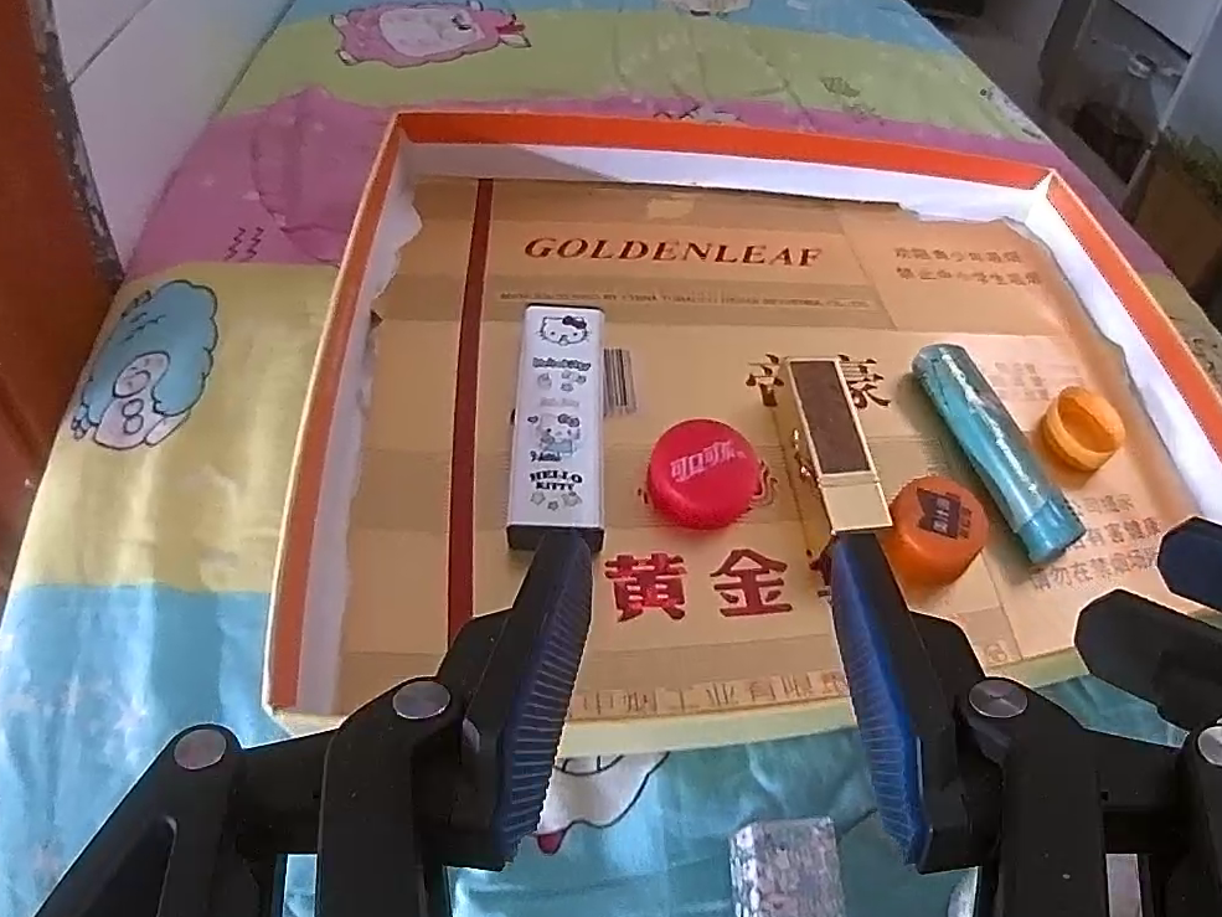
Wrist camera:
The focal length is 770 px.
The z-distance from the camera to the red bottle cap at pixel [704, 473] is twenty centimetres.
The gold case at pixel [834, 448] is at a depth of twenty-one centimetres.
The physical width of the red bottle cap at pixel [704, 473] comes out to three centimetres.
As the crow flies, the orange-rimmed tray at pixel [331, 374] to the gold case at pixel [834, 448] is fourteen centimetres.
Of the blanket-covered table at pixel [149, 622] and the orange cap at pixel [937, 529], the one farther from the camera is the orange cap.
